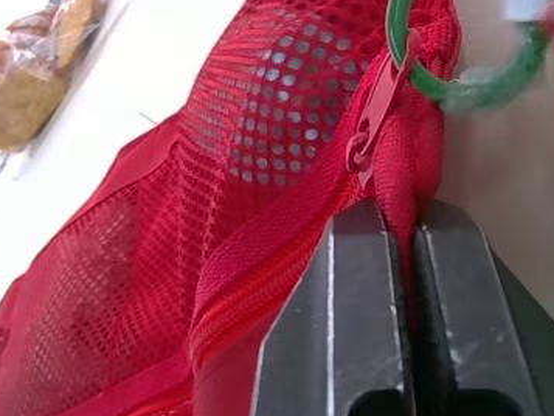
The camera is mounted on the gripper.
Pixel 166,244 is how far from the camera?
185 millimeters
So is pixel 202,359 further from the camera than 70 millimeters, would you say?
Yes
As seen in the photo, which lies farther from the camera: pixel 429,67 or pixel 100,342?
Pixel 100,342
